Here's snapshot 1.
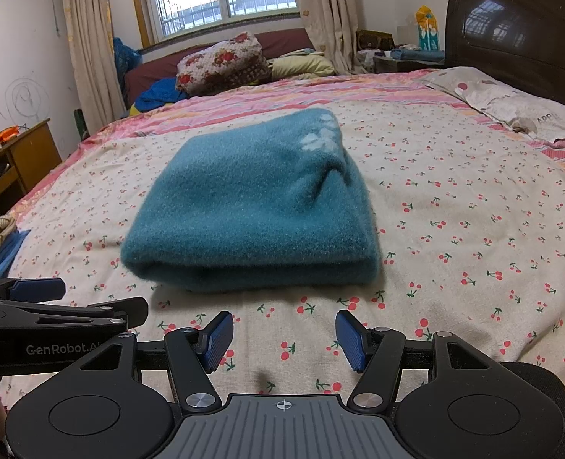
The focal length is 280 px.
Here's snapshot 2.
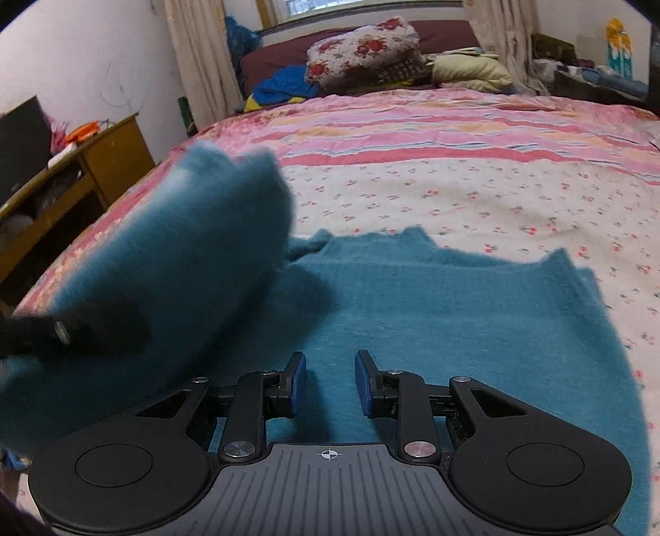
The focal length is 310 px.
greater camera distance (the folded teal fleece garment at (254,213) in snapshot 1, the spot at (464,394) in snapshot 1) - The folded teal fleece garment at (254,213) in snapshot 1
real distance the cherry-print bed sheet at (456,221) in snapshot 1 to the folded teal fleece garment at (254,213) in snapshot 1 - 21 cm
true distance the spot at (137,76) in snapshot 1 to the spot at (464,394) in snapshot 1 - 261 cm
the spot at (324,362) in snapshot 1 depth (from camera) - 18 cm
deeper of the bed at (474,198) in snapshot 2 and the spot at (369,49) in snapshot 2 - The spot at (369,49) in snapshot 2
